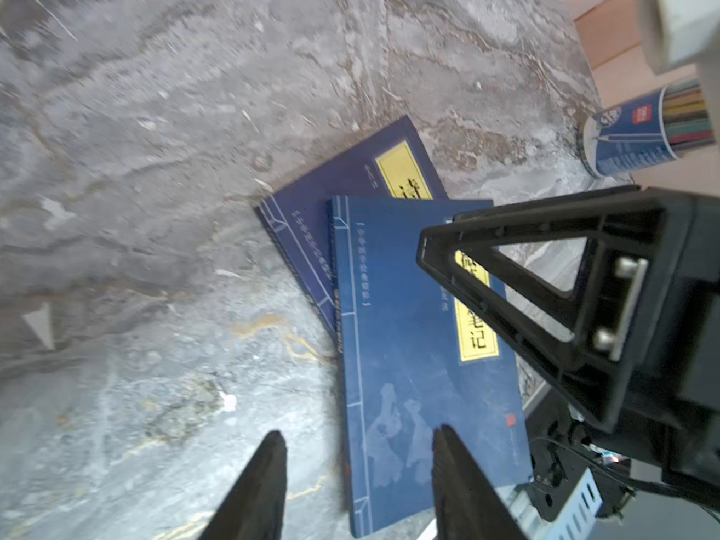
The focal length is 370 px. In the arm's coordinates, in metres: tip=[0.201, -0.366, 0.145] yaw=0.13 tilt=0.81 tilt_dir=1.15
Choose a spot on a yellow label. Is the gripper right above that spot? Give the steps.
Yellow label: at (396, 164)
Spot straight below the gripper: (249, 373)
Offset right in the image ~ 0.090 m
Offset up in the image ~ 0.125 m
Image right, in the arm's axes = (cos(yaw), sin(yaw)) = (cos(0.13), sin(0.13)) = (0.992, 0.130)
Image up, in the arm's axes = (-sin(yaw), cos(yaw)) = (-0.130, 0.992)
Move = offset right * image right + offset up * image up = 0.090 * (0.992, 0.130) + 0.125 * (-0.130, 0.992) = (0.073, 0.136) m
New position = tip + move = (0.201, -0.366) + (0.073, 0.136) = (0.274, -0.230) m
Distance to move = sqrt(0.073**2 + 0.136**2) = 0.154 m
Lined up (within 0.02 m)? 0.154 >= 0.02, so no
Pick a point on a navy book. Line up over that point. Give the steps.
Navy book: at (429, 367)
Spot straight below the gripper: (249, 373)
Offset right in the image ~ 0.110 m
Offset up in the image ~ -0.002 m
Image right, in the arm's axes = (cos(yaw), sin(yaw)) = (cos(0.13), sin(0.13)) = (0.992, 0.130)
Image up, in the arm's axes = (-sin(yaw), cos(yaw)) = (-0.130, 0.992)
Move = offset right * image right + offset up * image up = 0.110 * (0.992, 0.130) + (-0.002) * (-0.130, 0.992) = (0.109, 0.012) m
New position = tip + move = (0.201, -0.366) + (0.109, 0.012) = (0.310, -0.354) m
Distance to move = sqrt(0.109**2 + 0.012**2) = 0.110 m
Lined up already (within 0.02 m)? 0.110 >= 0.02, so no
